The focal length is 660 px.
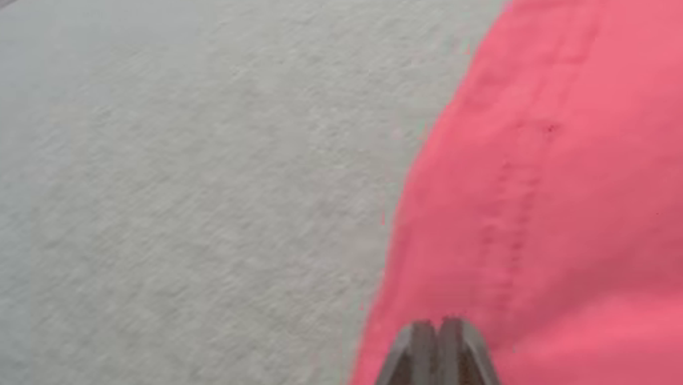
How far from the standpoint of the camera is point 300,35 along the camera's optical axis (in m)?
0.297

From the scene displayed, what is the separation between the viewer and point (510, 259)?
10.5cm

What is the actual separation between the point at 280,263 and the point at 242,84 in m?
0.113

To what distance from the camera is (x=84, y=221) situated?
0.231 metres

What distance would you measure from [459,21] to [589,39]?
13.8 centimetres

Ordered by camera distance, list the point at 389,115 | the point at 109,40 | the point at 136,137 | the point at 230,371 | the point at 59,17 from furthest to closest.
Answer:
1. the point at 59,17
2. the point at 109,40
3. the point at 136,137
4. the point at 389,115
5. the point at 230,371

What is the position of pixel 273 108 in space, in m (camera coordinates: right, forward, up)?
(-0.024, 0.249, 0.030)

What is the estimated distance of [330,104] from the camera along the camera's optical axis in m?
0.239

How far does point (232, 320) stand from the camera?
169 mm

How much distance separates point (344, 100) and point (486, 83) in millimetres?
112

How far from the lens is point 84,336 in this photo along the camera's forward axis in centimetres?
18.5

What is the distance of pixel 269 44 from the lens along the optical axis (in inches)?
11.78

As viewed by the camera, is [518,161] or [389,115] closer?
[518,161]

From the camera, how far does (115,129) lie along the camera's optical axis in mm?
278

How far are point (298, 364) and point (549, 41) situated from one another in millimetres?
89

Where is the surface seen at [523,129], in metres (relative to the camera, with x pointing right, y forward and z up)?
(0.032, 0.116, 0.011)

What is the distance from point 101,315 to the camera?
190mm

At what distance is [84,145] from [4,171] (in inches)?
1.40

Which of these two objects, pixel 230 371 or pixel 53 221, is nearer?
pixel 230 371

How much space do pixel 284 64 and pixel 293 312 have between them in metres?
0.138

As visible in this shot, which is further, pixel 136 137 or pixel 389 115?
pixel 136 137

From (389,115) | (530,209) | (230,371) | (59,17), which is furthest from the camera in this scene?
(59,17)

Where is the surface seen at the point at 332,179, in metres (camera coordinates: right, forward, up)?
(-0.003, 0.202, 0.004)
